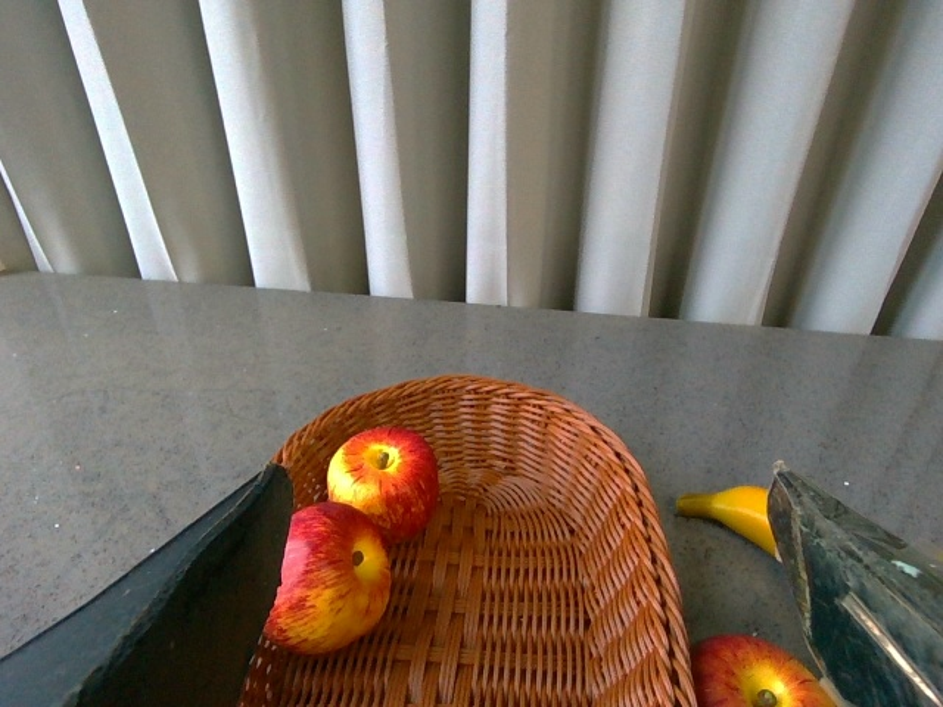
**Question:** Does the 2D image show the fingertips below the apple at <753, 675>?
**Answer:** no

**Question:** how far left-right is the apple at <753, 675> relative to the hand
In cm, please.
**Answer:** 11.8 cm to the right

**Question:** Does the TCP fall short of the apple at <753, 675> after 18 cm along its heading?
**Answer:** no

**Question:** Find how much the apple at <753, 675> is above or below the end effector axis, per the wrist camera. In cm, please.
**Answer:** 18.2 cm down

